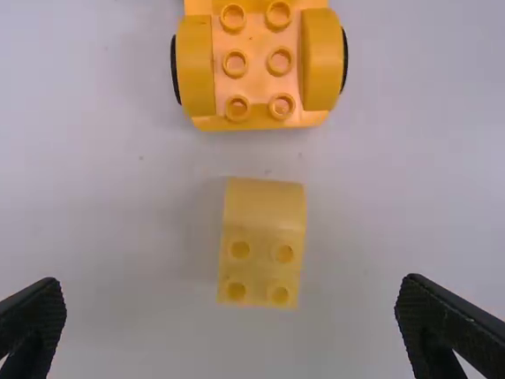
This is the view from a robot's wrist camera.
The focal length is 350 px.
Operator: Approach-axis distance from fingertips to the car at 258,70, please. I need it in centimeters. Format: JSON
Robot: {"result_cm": 5.6}
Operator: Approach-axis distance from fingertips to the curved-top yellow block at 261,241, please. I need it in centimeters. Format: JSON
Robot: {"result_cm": 3.7}
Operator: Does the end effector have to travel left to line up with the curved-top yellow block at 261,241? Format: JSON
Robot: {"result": false}
